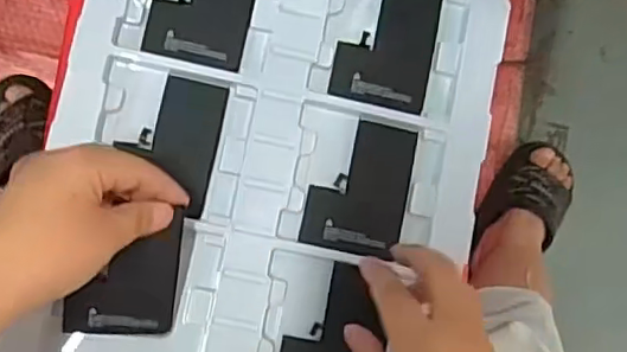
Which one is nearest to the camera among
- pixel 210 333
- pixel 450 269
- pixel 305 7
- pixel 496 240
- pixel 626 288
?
pixel 450 269

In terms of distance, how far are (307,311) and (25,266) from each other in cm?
19.4

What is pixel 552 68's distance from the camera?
1.083 metres

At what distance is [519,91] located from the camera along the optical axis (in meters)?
1.046

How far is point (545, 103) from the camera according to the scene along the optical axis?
1084 mm

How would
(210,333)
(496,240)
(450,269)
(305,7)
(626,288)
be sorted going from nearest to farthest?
(450,269) → (210,333) → (305,7) → (496,240) → (626,288)

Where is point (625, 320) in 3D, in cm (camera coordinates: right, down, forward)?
(44.0, 20.5, 102.8)

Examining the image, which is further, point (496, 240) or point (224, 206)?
point (496, 240)

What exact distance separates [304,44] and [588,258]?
0.737 metres

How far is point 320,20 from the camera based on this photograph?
47.6 centimetres

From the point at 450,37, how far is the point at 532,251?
49.3 centimetres

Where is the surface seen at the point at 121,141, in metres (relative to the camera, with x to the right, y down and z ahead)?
(-0.124, -0.022, 0.448)

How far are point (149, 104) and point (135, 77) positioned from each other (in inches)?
0.78

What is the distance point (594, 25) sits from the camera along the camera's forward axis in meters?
1.070

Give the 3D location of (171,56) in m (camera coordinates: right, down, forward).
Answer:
(-0.094, -0.079, 0.462)

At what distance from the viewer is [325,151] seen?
1.543ft

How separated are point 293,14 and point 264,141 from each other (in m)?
0.088

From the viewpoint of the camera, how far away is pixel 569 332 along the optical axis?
3.401 ft

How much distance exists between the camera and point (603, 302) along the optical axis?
40.83 inches

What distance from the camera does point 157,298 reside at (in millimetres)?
417

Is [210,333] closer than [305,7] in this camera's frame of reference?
Yes

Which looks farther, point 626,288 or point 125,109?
point 626,288

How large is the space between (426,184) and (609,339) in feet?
2.251
